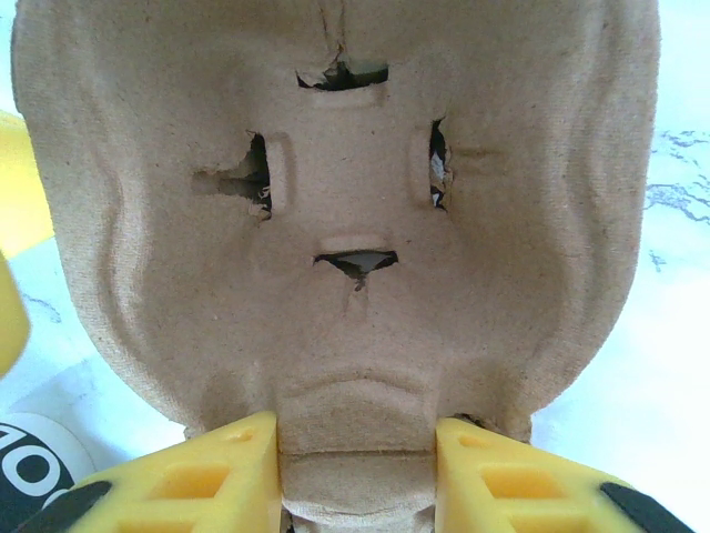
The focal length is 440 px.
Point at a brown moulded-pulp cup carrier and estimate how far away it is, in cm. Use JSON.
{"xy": [355, 178], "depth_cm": 11.5}
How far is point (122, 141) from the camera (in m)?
0.078
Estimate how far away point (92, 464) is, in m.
0.177
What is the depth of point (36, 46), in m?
0.069
